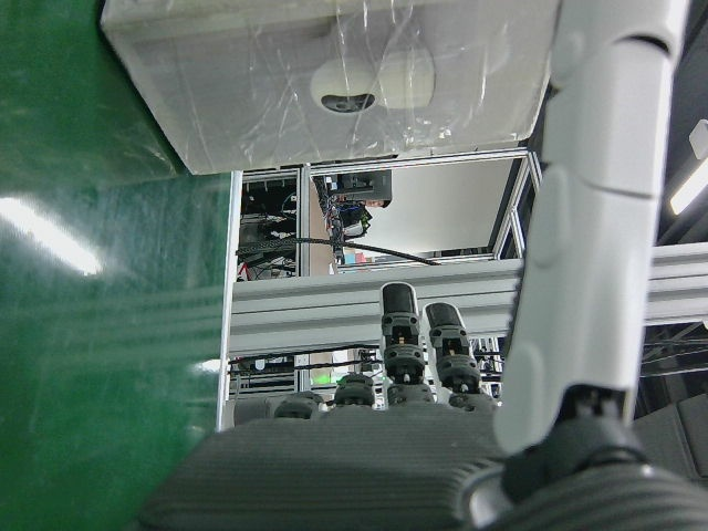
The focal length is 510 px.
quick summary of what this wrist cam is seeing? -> A grey and black robot hand points past a shiny green surface and a pale box with clear plastic film on it, with metal framing and cluttered equipment behind.
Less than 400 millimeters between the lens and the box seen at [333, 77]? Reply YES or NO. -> YES
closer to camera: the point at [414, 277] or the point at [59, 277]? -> Pretty sure it's the point at [59, 277].
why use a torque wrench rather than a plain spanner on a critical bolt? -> It lets you tighten the bolt to a set torque so it's neither too loose nor overtightened.
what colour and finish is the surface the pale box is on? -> green, glossy
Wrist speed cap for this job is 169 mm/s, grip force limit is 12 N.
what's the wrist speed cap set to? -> 169 mm/s
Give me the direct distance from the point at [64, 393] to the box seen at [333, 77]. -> Around 144 millimeters, point to point.
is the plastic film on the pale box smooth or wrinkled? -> wrinkled
